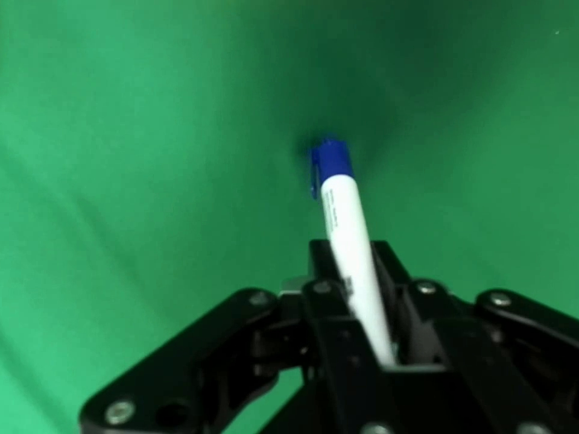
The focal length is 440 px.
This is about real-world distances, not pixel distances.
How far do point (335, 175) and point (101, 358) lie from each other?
16.8 centimetres

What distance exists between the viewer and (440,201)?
24.6 cm

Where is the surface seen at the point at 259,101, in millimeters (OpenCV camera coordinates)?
(-14, -55, 209)

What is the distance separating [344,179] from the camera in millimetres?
180

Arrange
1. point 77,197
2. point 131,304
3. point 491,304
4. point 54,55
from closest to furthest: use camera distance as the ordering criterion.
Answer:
1. point 491,304
2. point 54,55
3. point 77,197
4. point 131,304

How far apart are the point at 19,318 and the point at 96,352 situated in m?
0.043

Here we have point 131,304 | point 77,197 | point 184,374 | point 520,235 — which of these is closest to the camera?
point 184,374

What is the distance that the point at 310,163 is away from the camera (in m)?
0.222

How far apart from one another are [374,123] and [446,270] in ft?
0.331

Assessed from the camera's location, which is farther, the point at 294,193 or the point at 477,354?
the point at 294,193

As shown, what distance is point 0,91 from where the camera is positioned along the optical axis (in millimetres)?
188

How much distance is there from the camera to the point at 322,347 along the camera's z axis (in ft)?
0.310

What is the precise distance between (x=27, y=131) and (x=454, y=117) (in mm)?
205

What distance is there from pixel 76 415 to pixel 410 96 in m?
0.255

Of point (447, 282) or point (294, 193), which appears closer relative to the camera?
point (294, 193)

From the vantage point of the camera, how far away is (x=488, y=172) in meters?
0.245

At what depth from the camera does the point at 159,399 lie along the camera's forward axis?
0.084m

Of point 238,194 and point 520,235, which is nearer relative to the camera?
point 238,194

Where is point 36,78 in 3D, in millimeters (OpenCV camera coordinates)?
(-110, -60, 189)

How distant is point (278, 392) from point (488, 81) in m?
0.212

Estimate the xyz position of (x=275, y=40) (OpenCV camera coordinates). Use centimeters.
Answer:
(-0.6, -8.0, 20.0)

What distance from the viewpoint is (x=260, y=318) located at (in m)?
0.113

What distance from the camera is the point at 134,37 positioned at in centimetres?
19.1
